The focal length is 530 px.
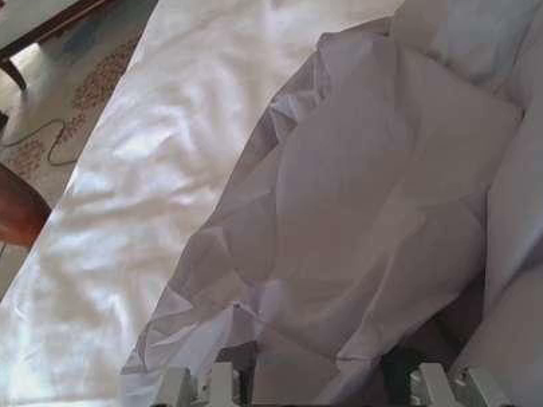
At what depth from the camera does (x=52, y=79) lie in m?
3.473

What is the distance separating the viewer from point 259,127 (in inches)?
15.07

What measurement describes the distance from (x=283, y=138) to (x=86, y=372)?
242 mm

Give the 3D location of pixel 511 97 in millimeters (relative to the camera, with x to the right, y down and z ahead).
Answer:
(122, -54, 266)

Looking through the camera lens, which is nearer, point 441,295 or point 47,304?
point 441,295

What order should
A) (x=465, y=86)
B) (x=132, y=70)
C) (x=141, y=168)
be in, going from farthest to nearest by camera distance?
(x=132, y=70) → (x=141, y=168) → (x=465, y=86)

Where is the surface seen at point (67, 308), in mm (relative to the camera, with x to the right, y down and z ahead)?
(-186, 97, 480)

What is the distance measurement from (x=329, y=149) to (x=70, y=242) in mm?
360

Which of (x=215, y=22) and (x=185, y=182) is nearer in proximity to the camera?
(x=185, y=182)

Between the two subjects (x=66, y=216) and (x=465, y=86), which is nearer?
(x=465, y=86)

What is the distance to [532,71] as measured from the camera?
254 millimetres

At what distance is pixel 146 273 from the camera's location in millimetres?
455

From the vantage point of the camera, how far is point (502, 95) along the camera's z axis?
0.274 meters

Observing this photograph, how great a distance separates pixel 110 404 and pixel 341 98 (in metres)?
0.273

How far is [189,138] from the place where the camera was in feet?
1.876

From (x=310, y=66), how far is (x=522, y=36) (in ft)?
0.453

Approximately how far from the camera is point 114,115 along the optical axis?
2.344 ft

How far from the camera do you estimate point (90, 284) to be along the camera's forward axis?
1.606 feet

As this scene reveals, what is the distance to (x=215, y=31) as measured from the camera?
691mm

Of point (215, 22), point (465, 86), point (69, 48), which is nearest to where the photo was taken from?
point (465, 86)

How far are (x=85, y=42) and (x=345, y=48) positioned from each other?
3.627 meters

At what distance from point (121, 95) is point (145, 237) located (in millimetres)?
321

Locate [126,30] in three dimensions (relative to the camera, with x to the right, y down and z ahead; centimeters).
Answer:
(-86.7, -103.8, 325.4)
